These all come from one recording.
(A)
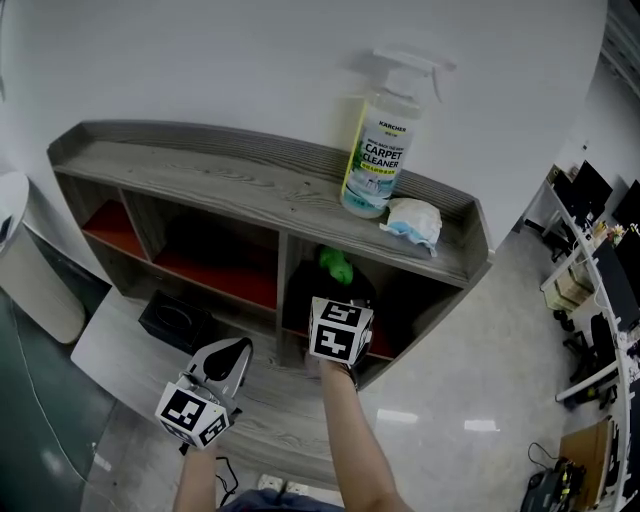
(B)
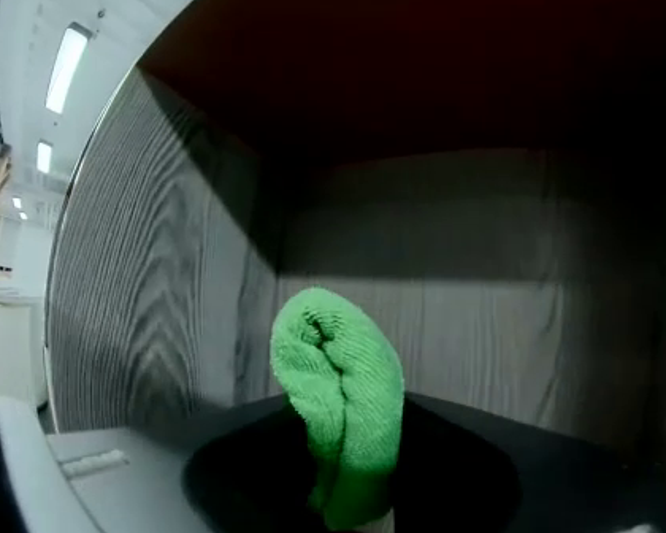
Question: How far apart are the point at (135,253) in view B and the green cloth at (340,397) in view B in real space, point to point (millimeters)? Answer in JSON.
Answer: {"value_mm": 106}

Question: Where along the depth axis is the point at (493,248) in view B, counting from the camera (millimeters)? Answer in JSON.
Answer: {"value_mm": 111}

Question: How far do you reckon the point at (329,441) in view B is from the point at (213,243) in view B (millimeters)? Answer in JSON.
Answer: {"value_mm": 116}

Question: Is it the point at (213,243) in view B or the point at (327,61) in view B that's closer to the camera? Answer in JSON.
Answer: {"value": "point at (327,61) in view B"}

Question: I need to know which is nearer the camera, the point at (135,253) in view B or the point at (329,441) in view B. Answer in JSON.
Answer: {"value": "point at (329,441) in view B"}

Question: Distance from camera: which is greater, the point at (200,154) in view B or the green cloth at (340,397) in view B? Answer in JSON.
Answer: {"value": "point at (200,154) in view B"}

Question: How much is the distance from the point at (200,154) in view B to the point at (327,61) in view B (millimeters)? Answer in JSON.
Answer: {"value_mm": 83}

